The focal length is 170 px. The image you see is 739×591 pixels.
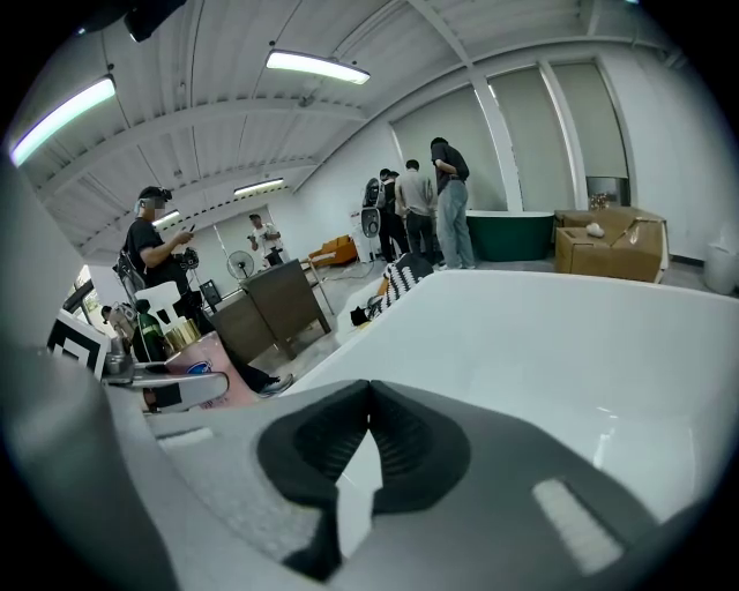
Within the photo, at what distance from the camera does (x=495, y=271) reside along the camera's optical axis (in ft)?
1.74

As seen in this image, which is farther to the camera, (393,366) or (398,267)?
(398,267)

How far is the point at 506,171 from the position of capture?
1.76 meters

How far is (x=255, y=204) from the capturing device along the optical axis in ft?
14.63

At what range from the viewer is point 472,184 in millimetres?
2215

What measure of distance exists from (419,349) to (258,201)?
621.8cm

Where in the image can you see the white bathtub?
(554, 335)

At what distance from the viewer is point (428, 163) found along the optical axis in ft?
8.12

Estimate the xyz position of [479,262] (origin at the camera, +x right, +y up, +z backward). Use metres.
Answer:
(1.448, 0.432, -2.091)

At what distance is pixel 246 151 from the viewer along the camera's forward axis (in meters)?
2.27

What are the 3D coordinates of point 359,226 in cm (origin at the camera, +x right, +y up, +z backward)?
(-25.1, 151.2, -371.9)

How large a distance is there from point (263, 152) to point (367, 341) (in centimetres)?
421.0

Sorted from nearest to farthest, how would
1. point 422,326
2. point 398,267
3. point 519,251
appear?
point 422,326
point 398,267
point 519,251

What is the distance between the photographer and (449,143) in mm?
2095

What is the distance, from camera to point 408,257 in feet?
3.32

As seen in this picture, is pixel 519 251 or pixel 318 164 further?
pixel 318 164

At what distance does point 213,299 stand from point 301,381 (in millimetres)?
5322

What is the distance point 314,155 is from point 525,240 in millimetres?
4702
